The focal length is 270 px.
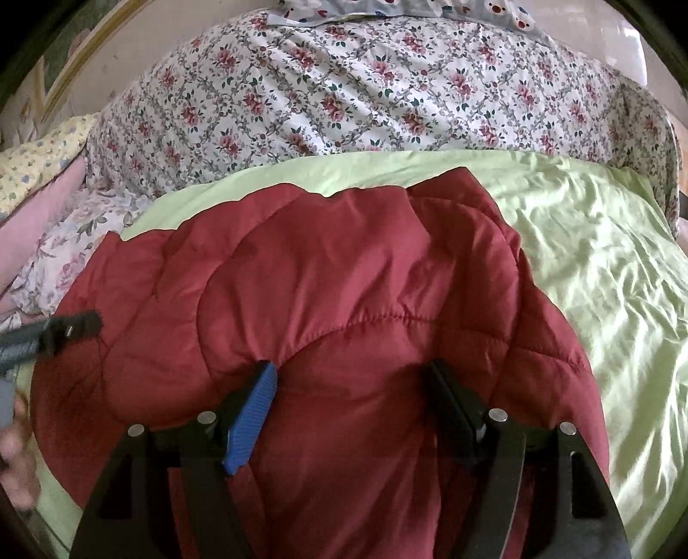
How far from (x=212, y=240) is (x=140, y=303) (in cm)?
7.3

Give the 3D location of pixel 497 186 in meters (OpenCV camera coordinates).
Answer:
(0.217, -0.158, 0.321)

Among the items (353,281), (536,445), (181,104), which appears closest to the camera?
(536,445)

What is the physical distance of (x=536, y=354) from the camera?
0.09 m

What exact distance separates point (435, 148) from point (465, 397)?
0.48 meters

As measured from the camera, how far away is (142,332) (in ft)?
0.39

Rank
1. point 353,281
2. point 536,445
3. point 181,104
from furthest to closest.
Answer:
point 181,104 → point 353,281 → point 536,445

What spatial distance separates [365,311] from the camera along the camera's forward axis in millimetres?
119

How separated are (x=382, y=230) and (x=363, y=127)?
1.225 feet

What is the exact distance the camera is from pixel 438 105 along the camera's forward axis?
1.195 feet

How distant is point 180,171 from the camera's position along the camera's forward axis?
45.8cm

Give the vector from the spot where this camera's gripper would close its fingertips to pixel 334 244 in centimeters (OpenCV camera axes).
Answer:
(-0.9, -6.3, 0.9)

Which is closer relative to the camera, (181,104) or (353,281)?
(353,281)

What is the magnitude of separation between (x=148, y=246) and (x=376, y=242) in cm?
23.6

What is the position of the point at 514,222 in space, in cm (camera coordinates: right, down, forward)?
(20.2, -8.7, 27.0)

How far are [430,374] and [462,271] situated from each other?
57 millimetres

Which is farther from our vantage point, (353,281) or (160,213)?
(160,213)

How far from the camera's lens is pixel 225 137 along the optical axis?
415 millimetres

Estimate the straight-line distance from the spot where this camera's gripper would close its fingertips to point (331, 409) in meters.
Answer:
0.04

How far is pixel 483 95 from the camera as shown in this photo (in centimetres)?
34.4

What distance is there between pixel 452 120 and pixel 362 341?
457mm

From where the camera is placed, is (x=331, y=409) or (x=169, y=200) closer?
(x=331, y=409)

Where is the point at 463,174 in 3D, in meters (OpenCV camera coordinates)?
(0.090, -0.094, 0.180)

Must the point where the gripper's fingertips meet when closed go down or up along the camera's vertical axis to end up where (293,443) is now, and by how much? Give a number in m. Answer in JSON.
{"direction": "down", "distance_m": 0.020}

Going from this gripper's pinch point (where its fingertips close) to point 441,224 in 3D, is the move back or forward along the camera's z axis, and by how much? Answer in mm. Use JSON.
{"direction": "forward", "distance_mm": 21}

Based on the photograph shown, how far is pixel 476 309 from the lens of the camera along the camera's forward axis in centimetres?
11.1

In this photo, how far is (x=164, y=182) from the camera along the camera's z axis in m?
0.48
